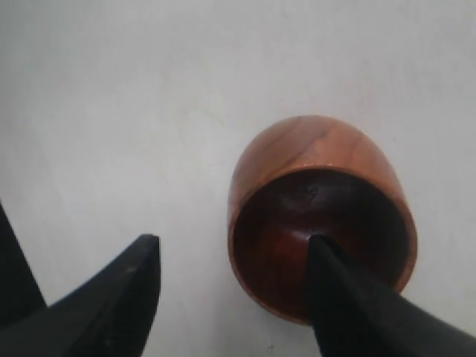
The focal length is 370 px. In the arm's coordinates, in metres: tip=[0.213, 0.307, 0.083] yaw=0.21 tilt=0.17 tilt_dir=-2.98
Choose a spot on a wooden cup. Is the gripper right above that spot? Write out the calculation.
Wooden cup: pixel (312, 187)
Where the gripper would land: (252, 199)
Error right in the image ≈ 0.026 m
Error up in the image ≈ 0.004 m
Image right, in the arm's axes = (cos(yaw), sin(yaw)) = (cos(0.21), sin(0.21)) = (0.978, 0.208)
Image up, in the arm's axes = (-sin(yaw), cos(yaw)) = (-0.208, 0.978)
Move = error right × image right + error up × image up = 0.026 × (0.978, 0.208) + 0.004 × (-0.208, 0.978) = (0.025, 0.009) m
New position = tip + move = (0.213, 0.307) + (0.025, 0.009) = (0.238, 0.316) m
Distance to move = √(0.025² + 0.009²) = 0.027 m
Lined up (within 0.02 m)? 0.027 ≥ 0.02, so no
